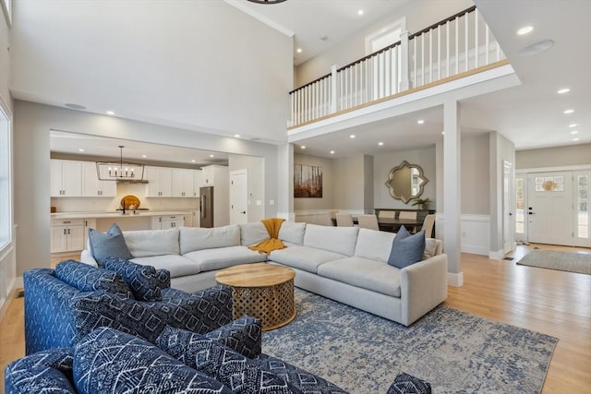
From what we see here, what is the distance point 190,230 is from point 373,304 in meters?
2.76

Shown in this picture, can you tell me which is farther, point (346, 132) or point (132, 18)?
point (346, 132)

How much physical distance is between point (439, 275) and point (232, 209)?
5612mm

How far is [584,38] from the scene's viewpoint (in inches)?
91.9

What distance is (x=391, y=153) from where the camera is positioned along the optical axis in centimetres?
823

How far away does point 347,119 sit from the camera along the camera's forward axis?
528 centimetres

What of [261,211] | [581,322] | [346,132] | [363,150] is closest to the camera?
[581,322]

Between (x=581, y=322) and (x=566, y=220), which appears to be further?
(x=566, y=220)

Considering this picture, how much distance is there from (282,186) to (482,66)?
4.46 meters

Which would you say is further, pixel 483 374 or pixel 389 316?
pixel 389 316

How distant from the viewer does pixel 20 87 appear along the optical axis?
3.50m

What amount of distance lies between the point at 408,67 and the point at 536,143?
4.75 m

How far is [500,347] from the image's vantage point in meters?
2.36

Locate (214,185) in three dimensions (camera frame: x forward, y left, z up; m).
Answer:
(8.42, 2.45, 0.34)

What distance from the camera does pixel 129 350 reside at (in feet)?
2.47

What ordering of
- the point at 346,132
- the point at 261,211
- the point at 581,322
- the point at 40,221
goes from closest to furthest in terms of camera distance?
the point at 581,322, the point at 40,221, the point at 346,132, the point at 261,211

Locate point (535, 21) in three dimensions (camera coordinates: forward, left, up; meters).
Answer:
(2.12, -1.83, 1.34)

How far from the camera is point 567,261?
5.30 metres

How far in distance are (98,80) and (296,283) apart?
4.10 m

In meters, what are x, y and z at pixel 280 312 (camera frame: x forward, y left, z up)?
(2.78, 0.15, -1.16)

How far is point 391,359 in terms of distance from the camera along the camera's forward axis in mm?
2174

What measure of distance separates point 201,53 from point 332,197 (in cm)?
580

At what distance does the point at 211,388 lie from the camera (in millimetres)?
611
